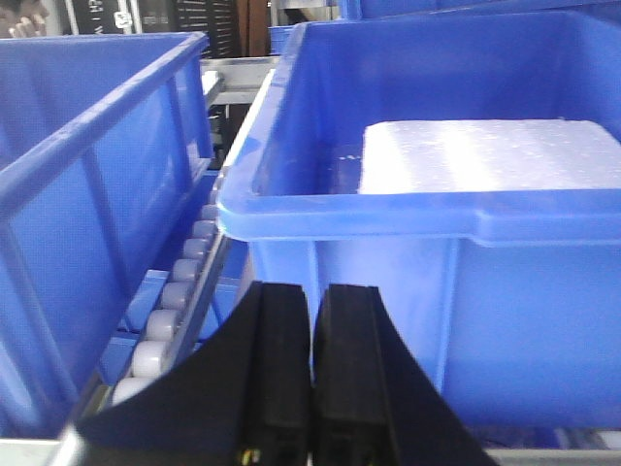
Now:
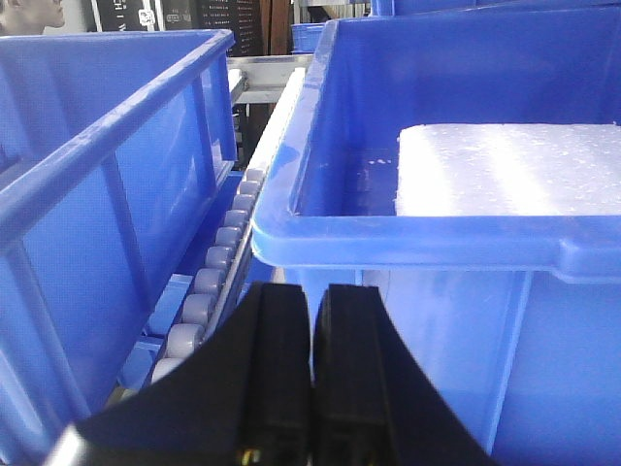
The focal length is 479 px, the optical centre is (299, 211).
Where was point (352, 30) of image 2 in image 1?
[320, 33]
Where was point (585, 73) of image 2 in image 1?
[538, 72]
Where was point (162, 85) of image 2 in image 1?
[138, 85]
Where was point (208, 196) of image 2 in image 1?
[185, 192]
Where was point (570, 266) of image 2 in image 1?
[485, 232]
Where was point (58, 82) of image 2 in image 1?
[37, 83]
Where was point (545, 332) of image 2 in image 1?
[477, 295]
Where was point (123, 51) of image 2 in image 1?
[100, 54]
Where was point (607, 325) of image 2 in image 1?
[530, 288]
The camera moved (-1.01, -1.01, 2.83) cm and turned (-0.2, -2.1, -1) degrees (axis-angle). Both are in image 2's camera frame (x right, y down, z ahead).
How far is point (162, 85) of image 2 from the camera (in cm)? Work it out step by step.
Match in image 1: (138, 85)
Lens distortion: small
With the camera's turn undone = (138, 85) rotated by (0.2, 2.1, 1) degrees = (159, 82)
Parallax in x = 159 − 162 = -3 px, too small to triangulate
Depth by eye ≈ 36.9 cm
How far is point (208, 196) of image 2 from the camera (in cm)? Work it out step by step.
Match in image 1: (185, 192)
Lens distortion: small
With the camera's turn undone = (185, 192) rotated by (0.2, 2.1, 1) degrees = (204, 189)
Parallax in y = 189 − 196 = -7 px, too small to triangulate
Depth by eye ≈ 54.9 cm
